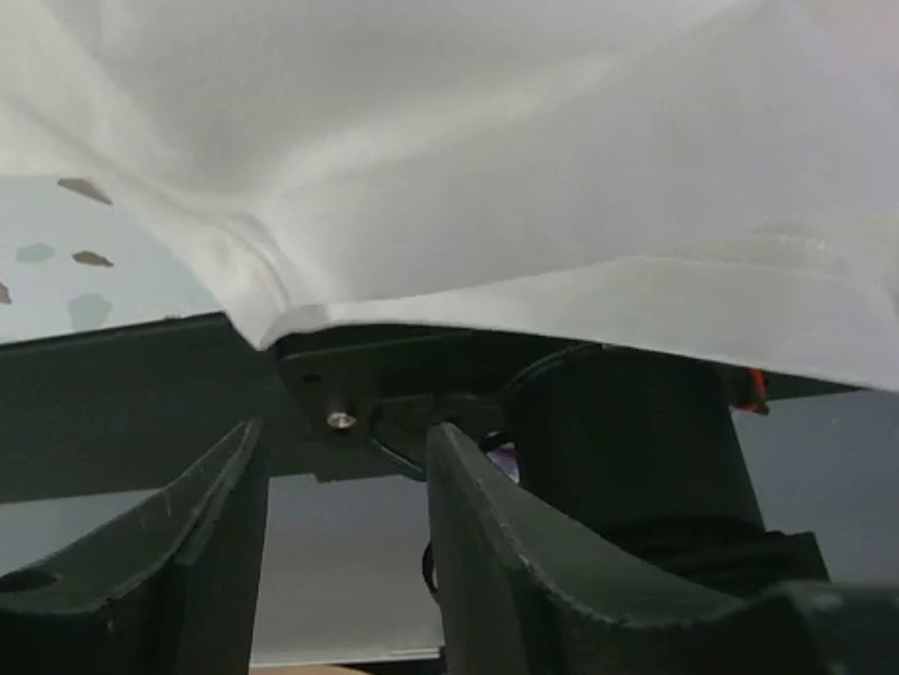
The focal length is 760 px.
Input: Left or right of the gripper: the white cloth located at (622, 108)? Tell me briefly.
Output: Hmm, right.
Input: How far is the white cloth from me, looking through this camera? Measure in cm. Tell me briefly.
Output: Around 15.7 cm.
